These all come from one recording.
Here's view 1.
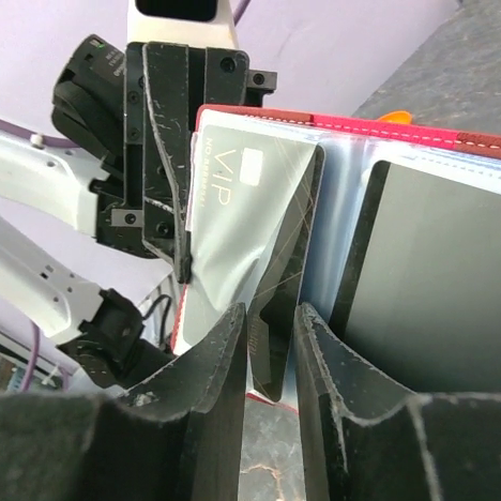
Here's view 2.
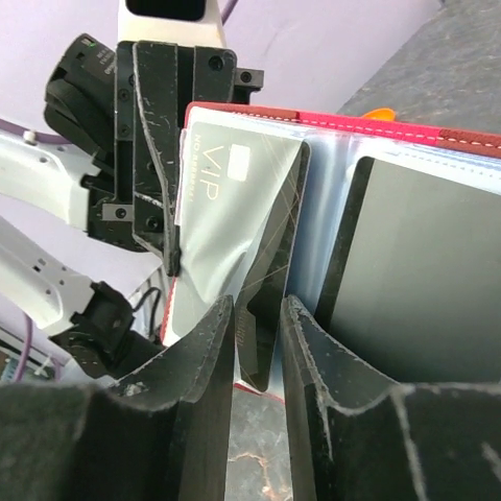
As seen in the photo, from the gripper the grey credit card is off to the right.
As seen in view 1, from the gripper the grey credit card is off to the right.
